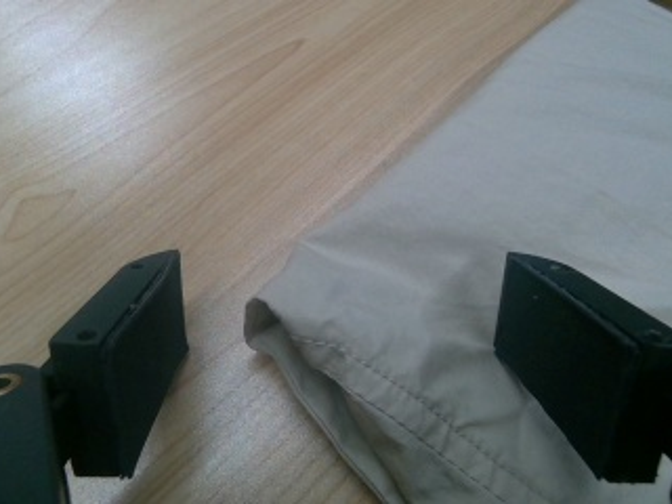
<question>How distant is the spot at pixel (x=152, y=385) from the beige garment located at (x=444, y=347)? I need it in centimetres. Answer in JSON.</question>
<answer>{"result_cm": 5.5}</answer>
<question>Is it the spot at pixel (x=118, y=89) or the spot at pixel (x=200, y=341) that's farther from the camera? Answer in JSON.</question>
<answer>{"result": "spot at pixel (x=118, y=89)"}</answer>
<question>what depth is the beige garment located at (x=444, y=347) at
I need it in centimetres. Answer in JSON.</question>
<answer>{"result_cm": 9.1}</answer>
<question>the depth at the spot at pixel (x=559, y=181)? I need it in centimetres. Answer in JSON.</question>
<answer>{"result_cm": 11.6}</answer>
<question>How far away does the spot at pixel (x=347, y=177) sit from the point where this was shot? I need it in centimetres. Answer in JSON.</question>
<answer>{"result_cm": 13.0}</answer>
<question>Out of the spot at pixel (x=232, y=108) and the spot at pixel (x=152, y=385), which one is the farther away? Answer in JSON.</question>
<answer>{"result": "spot at pixel (x=232, y=108)"}</answer>
<question>Estimate how far the spot at pixel (x=570, y=225) lies from the spot at pixel (x=232, y=108) in the physical scene. I need it in centimetres. Answer in JSON.</question>
<answer>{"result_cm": 10.0}</answer>
